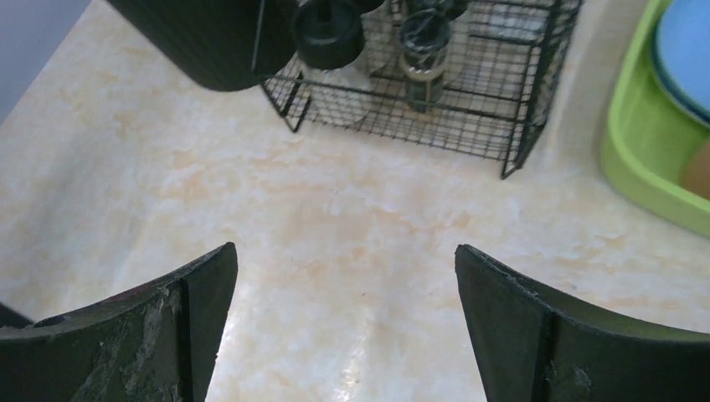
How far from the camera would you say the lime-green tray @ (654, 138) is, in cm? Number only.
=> 36
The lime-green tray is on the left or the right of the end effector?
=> right
